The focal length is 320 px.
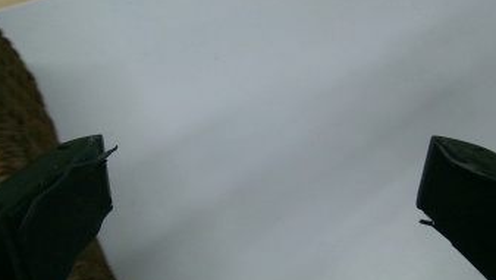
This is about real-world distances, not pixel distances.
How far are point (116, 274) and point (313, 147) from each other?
17.9 cm

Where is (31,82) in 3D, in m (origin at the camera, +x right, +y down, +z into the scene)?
(-0.169, -0.045, 0.243)

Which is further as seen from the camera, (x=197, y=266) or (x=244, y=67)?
(x=244, y=67)

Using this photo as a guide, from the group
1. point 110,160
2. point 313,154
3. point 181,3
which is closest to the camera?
point 110,160

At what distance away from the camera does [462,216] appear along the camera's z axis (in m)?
0.077

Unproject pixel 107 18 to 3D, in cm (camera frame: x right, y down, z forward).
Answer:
(-13.6, -11.8, 30.5)

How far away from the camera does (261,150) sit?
0.874 feet

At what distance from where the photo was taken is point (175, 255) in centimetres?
21.8

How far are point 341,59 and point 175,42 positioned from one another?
0.546ft

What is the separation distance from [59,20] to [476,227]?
1.133 ft

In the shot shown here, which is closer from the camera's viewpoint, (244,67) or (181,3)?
(244,67)

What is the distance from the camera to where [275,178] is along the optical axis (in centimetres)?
25.7

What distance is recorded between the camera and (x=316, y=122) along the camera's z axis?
0.944 ft

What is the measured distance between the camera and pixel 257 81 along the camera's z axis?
29.8 cm

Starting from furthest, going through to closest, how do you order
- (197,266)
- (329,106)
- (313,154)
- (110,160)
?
(329,106), (313,154), (110,160), (197,266)

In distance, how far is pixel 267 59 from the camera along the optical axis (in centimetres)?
31.2

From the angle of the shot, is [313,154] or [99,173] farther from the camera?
[313,154]

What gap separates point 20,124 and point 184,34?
18.5cm

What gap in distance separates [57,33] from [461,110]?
15.60 inches

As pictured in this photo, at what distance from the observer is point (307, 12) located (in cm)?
35.2

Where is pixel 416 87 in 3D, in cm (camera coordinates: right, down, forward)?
(17.1, -5.4, 32.6)

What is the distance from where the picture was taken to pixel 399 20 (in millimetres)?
370

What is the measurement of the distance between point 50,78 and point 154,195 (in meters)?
0.139
